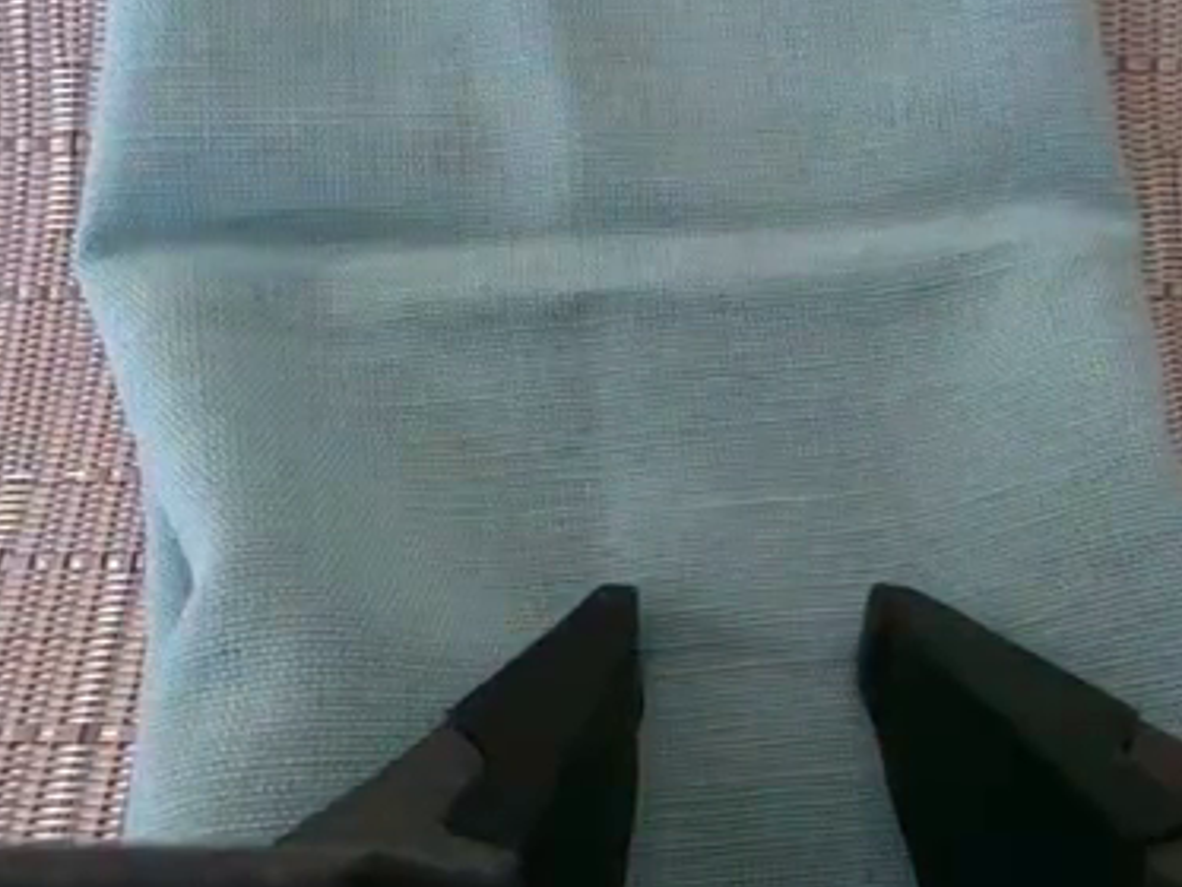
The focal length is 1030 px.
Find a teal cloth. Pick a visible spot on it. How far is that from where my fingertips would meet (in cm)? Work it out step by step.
Where the fingertips would meet: pixel (759, 634), depth ≈ 11.0 cm
Teal cloth: pixel (610, 270), depth ≈ 13.1 cm
Ahead = object depth − fingertip depth = 13.1 − 11.0 = 2.1 cm
Right of the fingertips ≈ -1.7 cm
Down from the fingertips ≈ -4.3 cm
Straight-line distance = √(ahead² + right² + down²) = √(2.1² + (-1.7)² + (-4.3)²) = 5.1 cm
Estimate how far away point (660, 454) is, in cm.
12.2
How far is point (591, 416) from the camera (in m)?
0.124
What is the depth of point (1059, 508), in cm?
11.7
